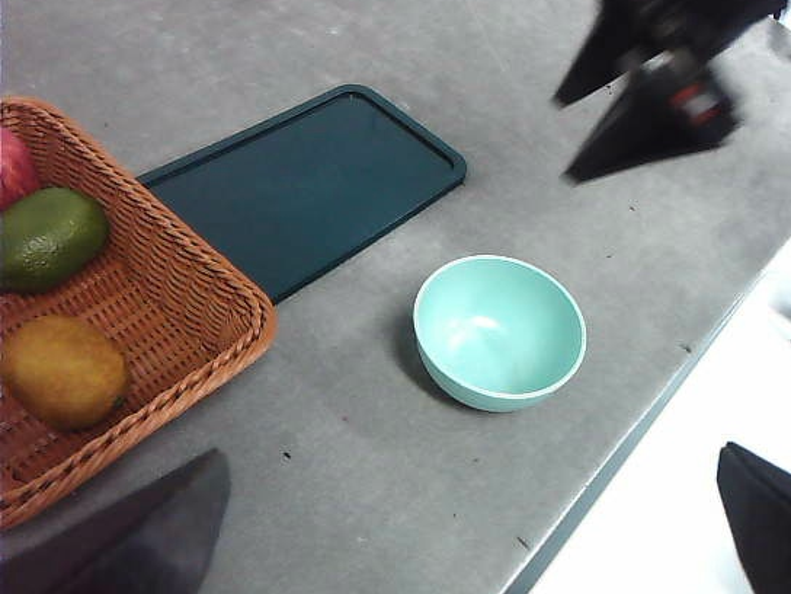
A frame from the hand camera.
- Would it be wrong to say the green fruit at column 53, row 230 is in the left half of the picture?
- No
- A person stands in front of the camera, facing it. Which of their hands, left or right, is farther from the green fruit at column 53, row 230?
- Left
